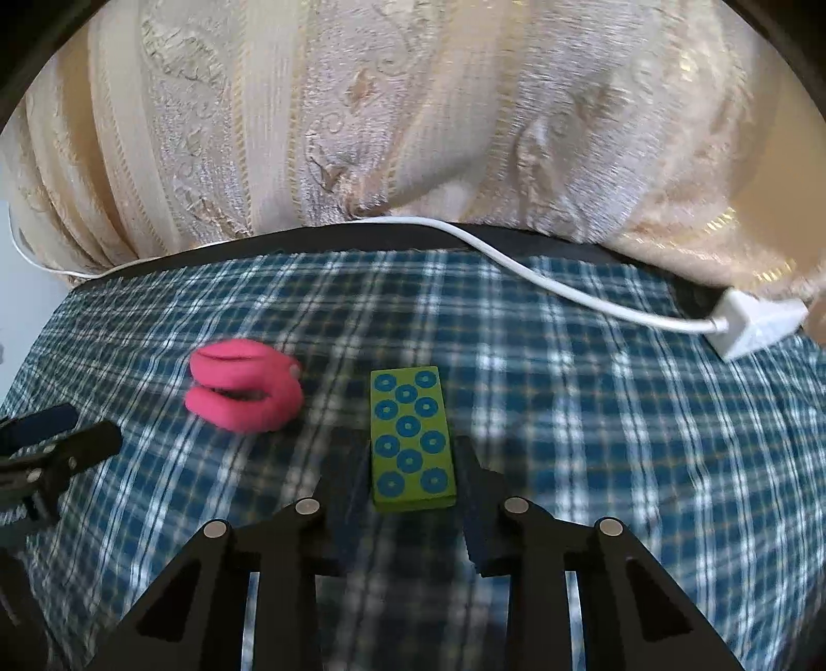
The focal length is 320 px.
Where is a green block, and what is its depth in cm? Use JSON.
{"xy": [414, 476], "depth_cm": 10.4}
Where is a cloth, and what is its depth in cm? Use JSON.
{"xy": [598, 415], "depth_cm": 13.4}
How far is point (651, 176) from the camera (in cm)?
12.4
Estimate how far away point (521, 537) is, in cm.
6.4
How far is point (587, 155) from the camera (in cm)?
13.1
